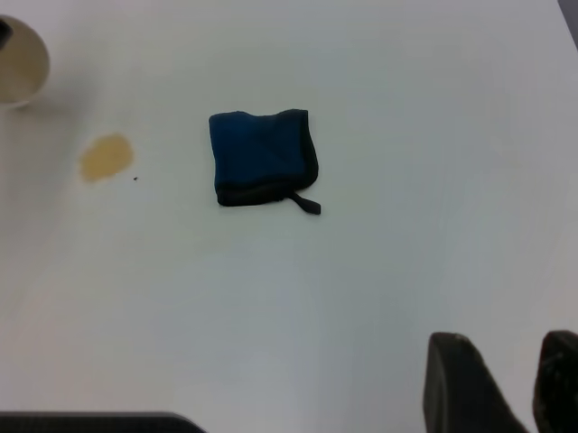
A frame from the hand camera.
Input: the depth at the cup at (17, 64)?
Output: 563 mm
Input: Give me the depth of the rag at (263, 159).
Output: 573 mm
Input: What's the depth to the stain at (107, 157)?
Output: 606 mm
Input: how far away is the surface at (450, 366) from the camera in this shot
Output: 104 mm
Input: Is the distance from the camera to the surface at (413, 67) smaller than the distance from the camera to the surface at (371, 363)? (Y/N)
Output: N
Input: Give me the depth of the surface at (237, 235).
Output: 539 mm
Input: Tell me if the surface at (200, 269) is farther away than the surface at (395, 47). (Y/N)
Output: N
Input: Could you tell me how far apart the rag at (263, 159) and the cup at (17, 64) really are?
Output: 266 mm
